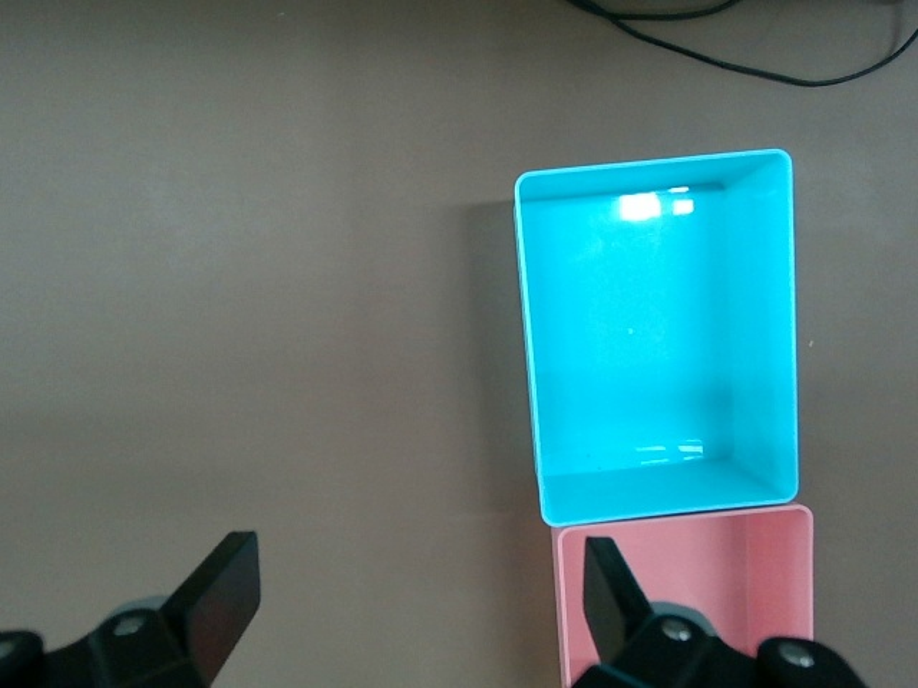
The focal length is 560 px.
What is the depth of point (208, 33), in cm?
56.0
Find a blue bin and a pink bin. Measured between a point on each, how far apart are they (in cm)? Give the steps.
Blue bin: pixel (657, 261), depth ~ 58.9 cm
Pink bin: pixel (737, 566), depth ~ 61.9 cm
Difference in the image plane ~ 35.4 cm
Depth difference = 61.9 - 58.9 = 3.0 cm
Distance = sqrt(difference in the image plane**2 + depth difference**2) = sqrt(35.4**2 + 3.0**2) = 35.5 cm
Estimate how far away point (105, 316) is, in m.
0.587
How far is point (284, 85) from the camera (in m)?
0.566
